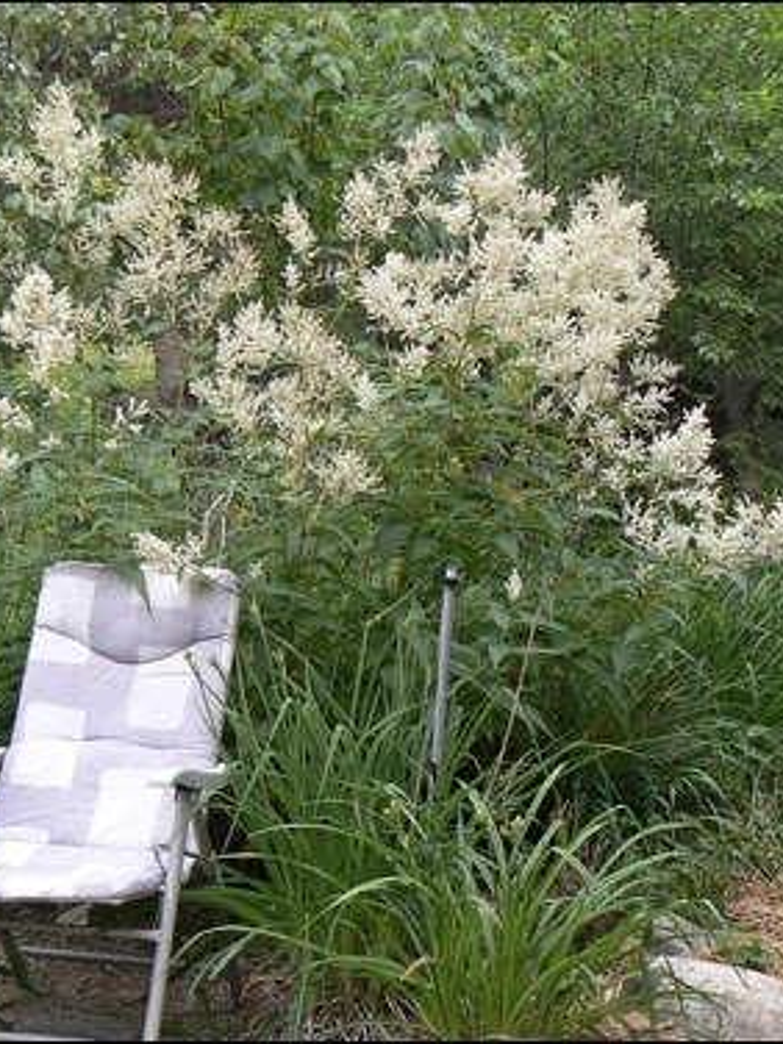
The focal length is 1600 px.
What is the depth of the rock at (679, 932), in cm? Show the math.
Opposite edges: (652, 937), (713, 944)
Real size ≈ 12.6 cm
Size in pixels = √((713 − 652)² + (944 − 937)²) = 61 px
Depth = focal length × real size ÷ size in pixels = 1600 × 12.6 ÷ 61 = 330.5 cm
